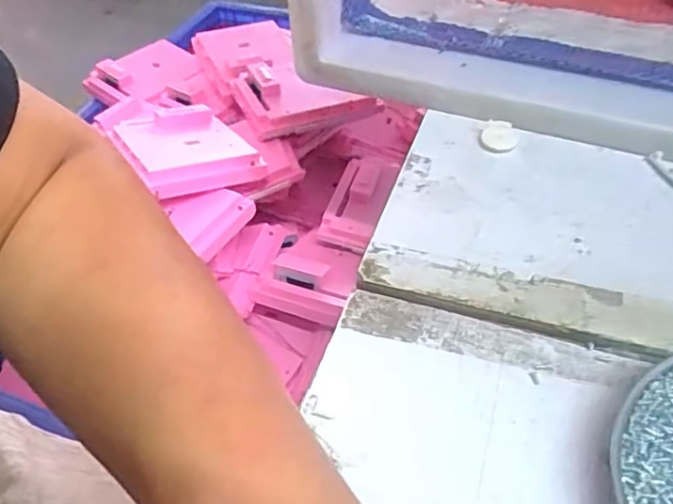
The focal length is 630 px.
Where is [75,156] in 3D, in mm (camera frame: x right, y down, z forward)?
(-108, -39, 260)

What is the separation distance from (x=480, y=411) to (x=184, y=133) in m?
0.530

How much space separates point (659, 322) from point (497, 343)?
0.078m

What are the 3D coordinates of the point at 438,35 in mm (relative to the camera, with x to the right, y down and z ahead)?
(76, -162, 470)

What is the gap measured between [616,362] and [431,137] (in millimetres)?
190

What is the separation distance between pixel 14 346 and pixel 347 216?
48.7 cm

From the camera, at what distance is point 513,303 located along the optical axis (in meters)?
0.318

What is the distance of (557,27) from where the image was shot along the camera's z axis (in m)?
0.464

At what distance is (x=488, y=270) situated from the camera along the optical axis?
334mm

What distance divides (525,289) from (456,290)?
1.40 inches

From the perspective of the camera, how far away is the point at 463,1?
51.1 centimetres

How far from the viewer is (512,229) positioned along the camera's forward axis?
0.353 m

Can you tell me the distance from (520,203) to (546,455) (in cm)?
15.2

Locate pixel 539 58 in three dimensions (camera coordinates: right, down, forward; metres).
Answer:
(0.140, -0.133, 0.435)

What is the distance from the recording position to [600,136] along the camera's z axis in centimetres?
40.0

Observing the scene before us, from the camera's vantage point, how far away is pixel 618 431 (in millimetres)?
256

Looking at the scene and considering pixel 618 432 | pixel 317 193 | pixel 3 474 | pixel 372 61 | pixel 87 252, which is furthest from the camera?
pixel 317 193

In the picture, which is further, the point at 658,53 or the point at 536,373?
the point at 658,53

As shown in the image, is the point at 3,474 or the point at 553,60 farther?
the point at 553,60

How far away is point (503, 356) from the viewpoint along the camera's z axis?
0.306 meters

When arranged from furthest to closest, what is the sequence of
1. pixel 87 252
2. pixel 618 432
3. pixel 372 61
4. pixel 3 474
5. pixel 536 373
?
pixel 372 61 > pixel 3 474 > pixel 536 373 > pixel 618 432 > pixel 87 252

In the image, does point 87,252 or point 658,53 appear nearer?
point 87,252

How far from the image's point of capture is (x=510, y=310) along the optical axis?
0.316m
